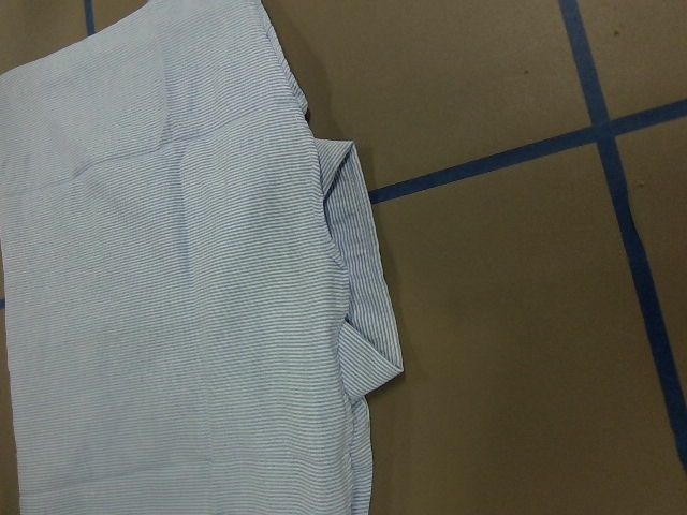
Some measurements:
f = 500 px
Out of pixel 177,428 and pixel 42,106, the one further from the camera is pixel 42,106.
For pixel 660,111 versus pixel 69,373, closer to the camera is pixel 660,111.
Pixel 97,498 has a depth from the camera of 41.4 cm.
From the look of it, pixel 74,344 is 43.9 cm from the camera.
